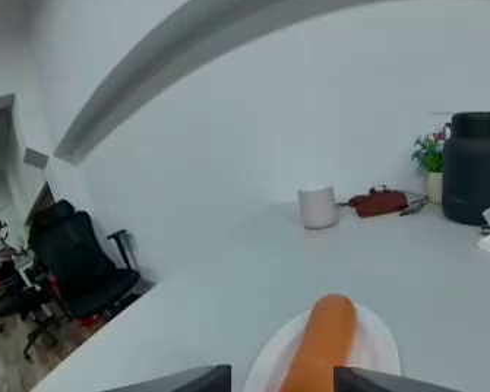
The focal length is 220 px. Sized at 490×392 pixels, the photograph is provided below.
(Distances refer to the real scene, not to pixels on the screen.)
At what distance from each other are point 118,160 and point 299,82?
3.498 ft

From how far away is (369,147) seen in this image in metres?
0.58

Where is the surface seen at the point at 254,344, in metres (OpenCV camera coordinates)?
(0.005, 0.159, 0.205)

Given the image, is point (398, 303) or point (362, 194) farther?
point (362, 194)

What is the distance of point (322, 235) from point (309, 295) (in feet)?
0.67

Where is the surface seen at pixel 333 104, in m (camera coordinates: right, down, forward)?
(0.240, -0.272, 0.609)

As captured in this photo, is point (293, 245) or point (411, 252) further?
point (293, 245)

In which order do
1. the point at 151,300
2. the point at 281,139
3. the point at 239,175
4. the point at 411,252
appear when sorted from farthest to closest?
the point at 239,175 → the point at 281,139 → the point at 151,300 → the point at 411,252

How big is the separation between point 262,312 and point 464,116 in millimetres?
489

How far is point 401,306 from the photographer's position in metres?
0.19

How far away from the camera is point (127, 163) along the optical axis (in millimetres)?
1211

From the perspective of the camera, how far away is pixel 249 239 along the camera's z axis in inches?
20.72

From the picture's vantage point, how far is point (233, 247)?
49.7cm

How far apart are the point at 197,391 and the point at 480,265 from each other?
369mm

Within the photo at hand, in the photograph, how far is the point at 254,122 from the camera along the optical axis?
2.476 feet

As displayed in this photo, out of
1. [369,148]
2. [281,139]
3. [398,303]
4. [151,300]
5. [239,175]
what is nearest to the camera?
[398,303]

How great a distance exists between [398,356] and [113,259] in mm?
1947

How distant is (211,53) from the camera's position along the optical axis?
0.78 metres

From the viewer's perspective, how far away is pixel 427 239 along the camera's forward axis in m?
0.30

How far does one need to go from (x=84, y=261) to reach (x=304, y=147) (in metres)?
1.64

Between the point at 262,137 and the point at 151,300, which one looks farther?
the point at 262,137

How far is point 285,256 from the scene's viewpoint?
1.266 feet

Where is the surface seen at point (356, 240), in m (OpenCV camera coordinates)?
(0.206, 0.077, 0.372)
